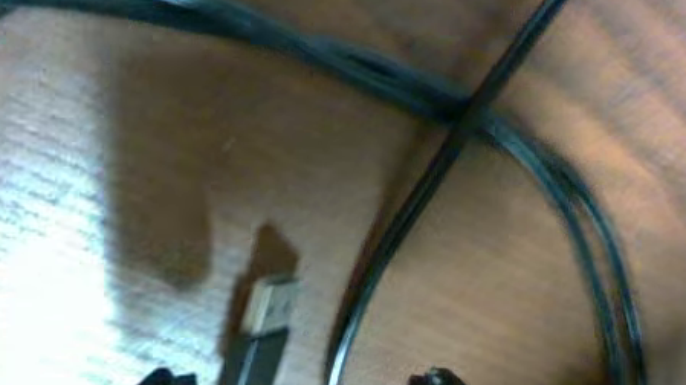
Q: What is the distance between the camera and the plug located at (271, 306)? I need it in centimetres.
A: Approximately 11.6 cm.
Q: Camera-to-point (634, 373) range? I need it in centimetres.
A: Approximately 15.5 cm.
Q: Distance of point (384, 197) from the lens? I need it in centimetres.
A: Approximately 12.0 cm.
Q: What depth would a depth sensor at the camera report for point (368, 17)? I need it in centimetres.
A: Approximately 11.0 cm.
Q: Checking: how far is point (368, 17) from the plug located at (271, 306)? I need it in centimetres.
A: Approximately 6.9 cm.
